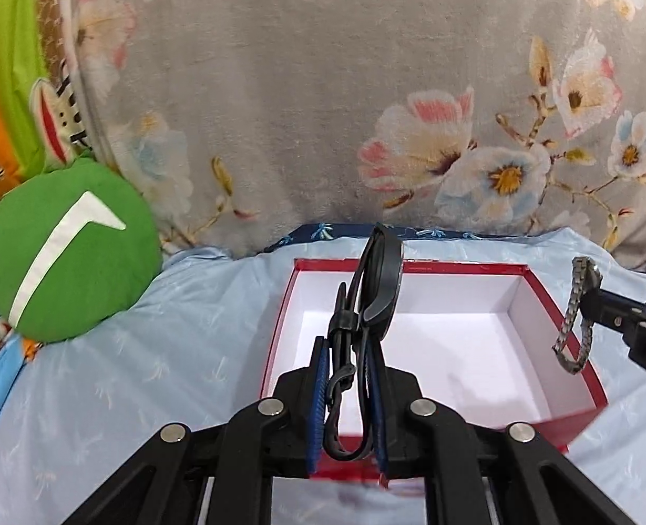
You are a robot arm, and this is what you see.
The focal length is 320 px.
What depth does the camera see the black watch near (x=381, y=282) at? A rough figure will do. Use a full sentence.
The camera sees the black watch near (x=381, y=282) at a depth of 5 inches.
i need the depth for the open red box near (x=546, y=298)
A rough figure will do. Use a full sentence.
The camera is separated from the open red box near (x=546, y=298) by 13 inches.
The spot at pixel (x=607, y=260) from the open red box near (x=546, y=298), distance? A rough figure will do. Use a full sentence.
In the real scene, the spot at pixel (x=607, y=260) and the open red box near (x=546, y=298) are separated by 13 inches, point to point.
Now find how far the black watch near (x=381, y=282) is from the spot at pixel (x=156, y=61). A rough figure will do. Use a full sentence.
From the spot at pixel (x=156, y=61) to the black watch near (x=381, y=282) it is 18 inches.
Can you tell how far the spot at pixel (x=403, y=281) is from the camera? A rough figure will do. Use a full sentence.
Relative to the camera, the spot at pixel (x=403, y=281) sits at a depth of 17 inches.
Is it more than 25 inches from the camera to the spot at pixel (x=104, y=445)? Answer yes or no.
no
